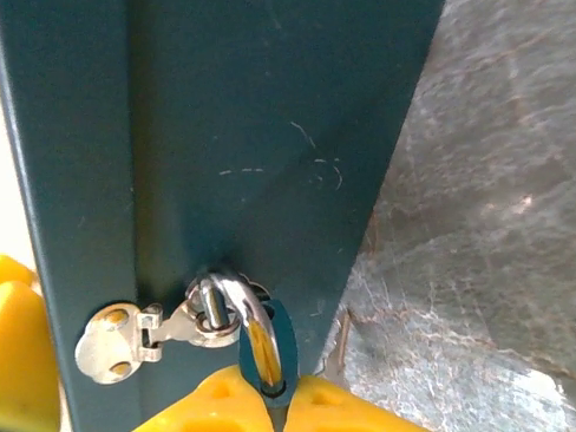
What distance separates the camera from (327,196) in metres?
0.103

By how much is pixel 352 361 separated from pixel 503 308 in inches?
2.26

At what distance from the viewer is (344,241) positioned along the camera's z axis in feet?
0.378

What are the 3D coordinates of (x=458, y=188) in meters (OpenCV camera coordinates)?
(0.034, -0.005, 0.092)

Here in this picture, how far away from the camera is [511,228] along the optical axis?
0.274ft

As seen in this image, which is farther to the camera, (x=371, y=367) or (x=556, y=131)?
(x=371, y=367)

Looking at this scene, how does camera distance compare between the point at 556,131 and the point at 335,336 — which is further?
the point at 335,336

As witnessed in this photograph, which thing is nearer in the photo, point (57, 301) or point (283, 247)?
point (57, 301)

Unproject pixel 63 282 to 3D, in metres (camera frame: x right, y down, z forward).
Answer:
(-0.040, 0.012, 0.081)

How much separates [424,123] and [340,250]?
3.8 centimetres

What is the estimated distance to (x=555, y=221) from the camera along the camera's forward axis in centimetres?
7.6

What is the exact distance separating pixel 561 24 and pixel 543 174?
23 mm

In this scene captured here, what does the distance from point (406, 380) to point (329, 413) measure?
4.9 cm

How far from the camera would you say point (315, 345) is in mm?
139

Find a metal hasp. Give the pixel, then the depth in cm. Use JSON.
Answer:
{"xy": [123, 341], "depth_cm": 9.3}

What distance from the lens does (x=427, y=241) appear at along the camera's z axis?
0.101m

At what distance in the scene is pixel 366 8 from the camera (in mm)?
80

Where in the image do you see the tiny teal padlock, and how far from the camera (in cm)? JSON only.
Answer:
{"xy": [261, 359], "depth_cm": 8.3}

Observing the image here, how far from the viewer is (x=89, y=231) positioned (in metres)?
0.076
